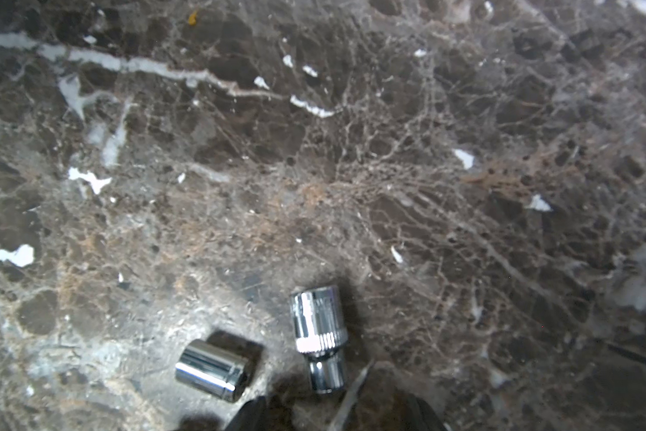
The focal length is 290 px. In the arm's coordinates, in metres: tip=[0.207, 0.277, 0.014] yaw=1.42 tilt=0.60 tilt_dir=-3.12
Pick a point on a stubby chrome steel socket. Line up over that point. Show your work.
Stubby chrome steel socket: at (319, 332)
Spot straight below the gripper: (334, 404)
Error right in the image ≈ -0.003 m
Error up in the image ≈ 0.024 m
Image right, in the arm's axes = (cos(yaw), sin(yaw)) = (cos(1.42), sin(1.42)) = (0.150, 0.989)
Image up, in the arm's axes = (-sin(yaw), cos(yaw)) = (-0.989, 0.150)
Move = error right × image right + error up × image up = -0.003 × (0.150, 0.989) + 0.024 × (-0.989, 0.150) = (-0.024, 0.001) m
Goal = tip + move = (0.207, 0.277) + (-0.024, 0.001) = (0.183, 0.278) m
Length of the move = √((-0.024)² + 0.001²) = 0.024 m
Already lined up (within 0.02 m)? 0.024 ≥ 0.02, so no
